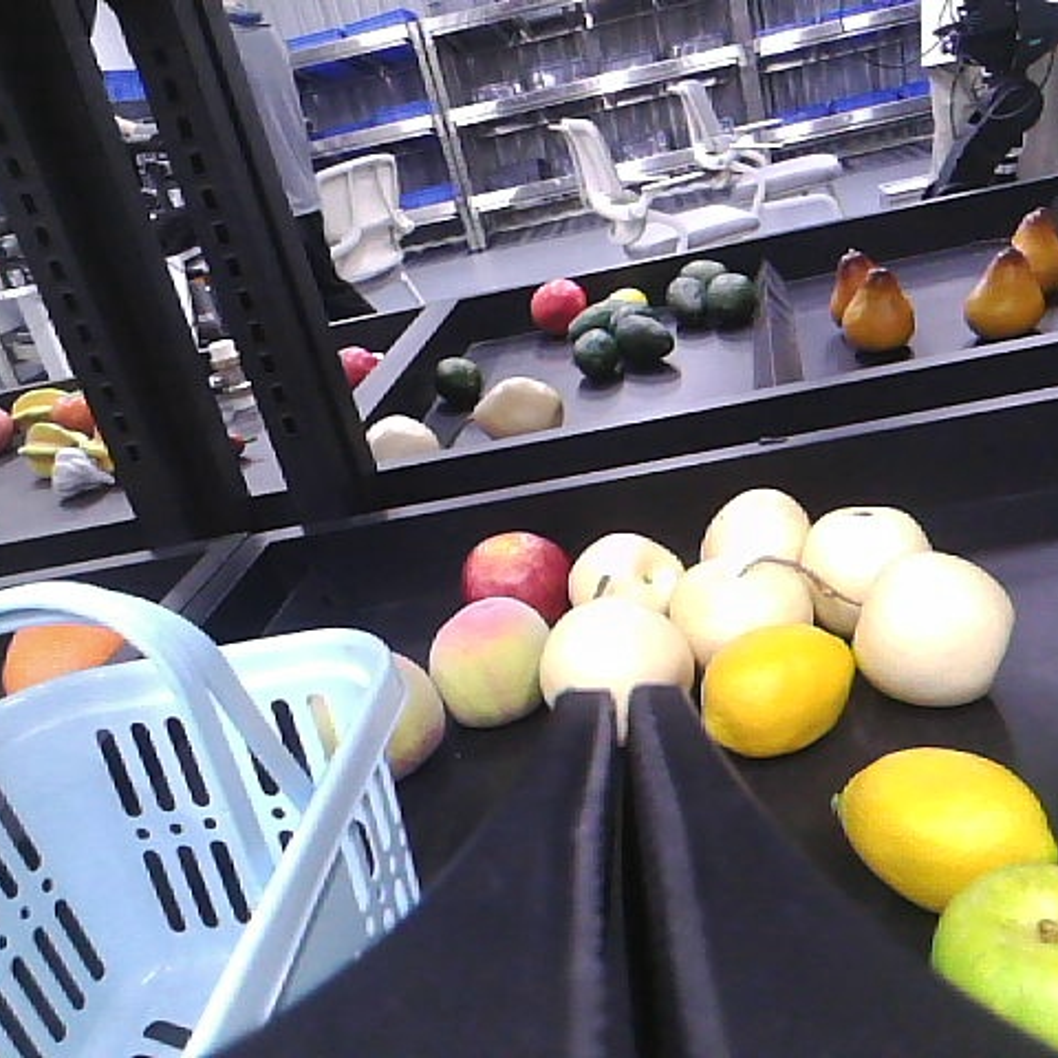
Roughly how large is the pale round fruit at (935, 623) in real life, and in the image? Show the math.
Physical size ≈ 8.0 cm
Opposite edges: (910, 701), (958, 557)
Size in the image = √((958 − 910)² + (701 − 557)²) = 152 px
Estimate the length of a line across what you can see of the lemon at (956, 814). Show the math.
Physical size ≈ 7.3 cm
Opposite edges: (860, 856), (1026, 784)
Size in the image = √((1026 − 860)² + (856 − 784)²) = 181 px
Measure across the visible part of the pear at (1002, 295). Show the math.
Physical size ≈ 7.2 cm
Opposite edges: (979, 279), (1039, 320)
Size in the image = √((1039 − 979)² + (320 − 279)²) = 73 px
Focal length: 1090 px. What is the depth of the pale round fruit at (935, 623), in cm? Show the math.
Depth = focal length × physical size ÷ size in the image = 1090 × 8.0 ÷ 152 = 57.4 cm
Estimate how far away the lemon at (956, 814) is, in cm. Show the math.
Depth = focal length × physical size ÷ size in the image = 1090 × 7.3 ÷ 181 = 44.0 cm
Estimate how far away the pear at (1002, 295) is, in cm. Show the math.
Depth = focal length × physical size ÷ size in the image = 1090 × 7.2 ÷ 73 = 107.5 cm
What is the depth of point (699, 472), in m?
0.80
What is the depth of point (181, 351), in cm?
88.9
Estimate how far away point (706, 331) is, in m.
1.40
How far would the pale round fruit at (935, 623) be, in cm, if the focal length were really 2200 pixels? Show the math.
Depth = focal length × physical size ÷ size in the image = 2200 × 8.0 ÷ 152 = 115.8 cm
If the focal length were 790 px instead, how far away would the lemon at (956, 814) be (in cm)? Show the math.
Depth = focal length × physical size ÷ size in the image = 790 × 7.3 ÷ 181 = 31.9 cm
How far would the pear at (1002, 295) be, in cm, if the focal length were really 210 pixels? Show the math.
Depth = focal length × physical size ÷ size in the image = 210 × 7.2 ÷ 73 = 20.7 cm
